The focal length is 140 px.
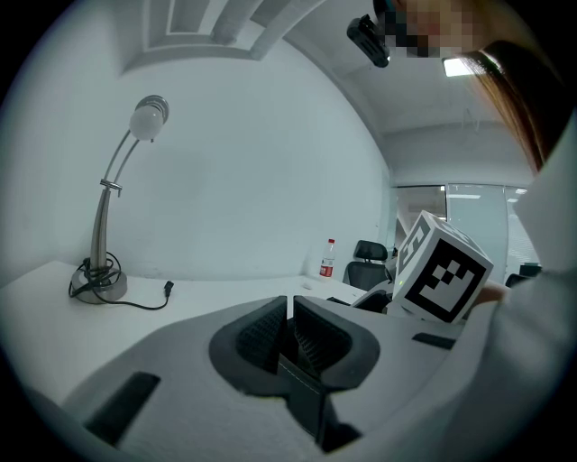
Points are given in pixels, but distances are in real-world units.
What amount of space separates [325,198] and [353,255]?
666 millimetres

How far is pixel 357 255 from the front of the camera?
1176 mm

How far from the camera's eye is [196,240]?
408mm

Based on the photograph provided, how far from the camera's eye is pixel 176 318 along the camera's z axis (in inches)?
8.03

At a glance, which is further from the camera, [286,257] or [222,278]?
[286,257]

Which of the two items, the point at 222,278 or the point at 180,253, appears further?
the point at 222,278

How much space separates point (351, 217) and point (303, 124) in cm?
76.6

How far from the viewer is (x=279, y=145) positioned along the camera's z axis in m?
0.578

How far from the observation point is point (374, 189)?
1.431 meters

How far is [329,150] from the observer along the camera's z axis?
823 mm

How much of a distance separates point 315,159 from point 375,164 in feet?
4.089

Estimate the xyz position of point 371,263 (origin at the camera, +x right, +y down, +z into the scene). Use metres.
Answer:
(0.791, 0.322, 1.171)

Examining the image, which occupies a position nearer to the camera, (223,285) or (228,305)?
(228,305)

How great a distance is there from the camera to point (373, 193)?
141.3 cm

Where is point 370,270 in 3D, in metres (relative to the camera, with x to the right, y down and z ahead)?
(0.760, 0.372, 1.131)

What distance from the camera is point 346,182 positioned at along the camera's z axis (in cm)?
98.2

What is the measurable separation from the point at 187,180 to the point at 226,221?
19.6 centimetres
